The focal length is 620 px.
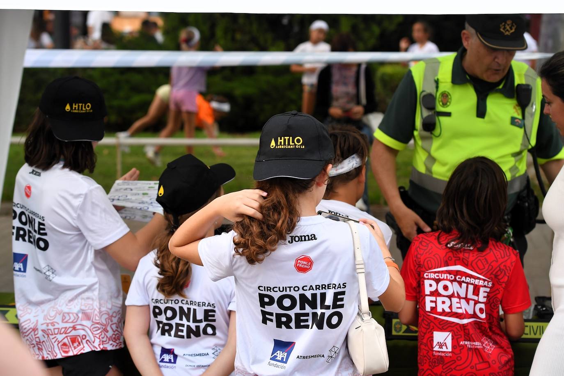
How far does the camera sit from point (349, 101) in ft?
22.4

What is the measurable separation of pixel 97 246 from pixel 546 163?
2419 millimetres

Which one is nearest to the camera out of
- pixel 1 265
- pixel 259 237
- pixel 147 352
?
pixel 259 237

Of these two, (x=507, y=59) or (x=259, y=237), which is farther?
(x=507, y=59)

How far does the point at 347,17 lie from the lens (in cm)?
1230

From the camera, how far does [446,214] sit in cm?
273

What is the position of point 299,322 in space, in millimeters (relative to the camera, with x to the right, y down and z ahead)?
(58, 440, 2014)

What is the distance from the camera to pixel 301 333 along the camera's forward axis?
2.03 m

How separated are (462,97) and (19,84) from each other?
7.28 ft

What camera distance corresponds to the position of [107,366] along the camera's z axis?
2.72 m

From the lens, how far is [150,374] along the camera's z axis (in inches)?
98.7

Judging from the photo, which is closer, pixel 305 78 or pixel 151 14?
pixel 305 78

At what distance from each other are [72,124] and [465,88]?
1.94 metres

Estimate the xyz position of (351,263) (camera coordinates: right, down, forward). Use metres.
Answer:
(0.22, 0.24, 1.96)

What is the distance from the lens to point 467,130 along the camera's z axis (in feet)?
10.5

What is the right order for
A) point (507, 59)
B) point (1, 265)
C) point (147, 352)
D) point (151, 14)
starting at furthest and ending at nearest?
point (151, 14)
point (1, 265)
point (507, 59)
point (147, 352)

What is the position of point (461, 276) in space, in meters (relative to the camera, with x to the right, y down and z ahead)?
(0.76, 0.37, 2.60)

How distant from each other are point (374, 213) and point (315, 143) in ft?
17.1

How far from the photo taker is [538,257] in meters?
5.67

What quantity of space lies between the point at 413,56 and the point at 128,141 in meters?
3.09

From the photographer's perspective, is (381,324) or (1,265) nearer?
(381,324)

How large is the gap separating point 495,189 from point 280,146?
1.20 metres

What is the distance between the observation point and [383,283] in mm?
2020
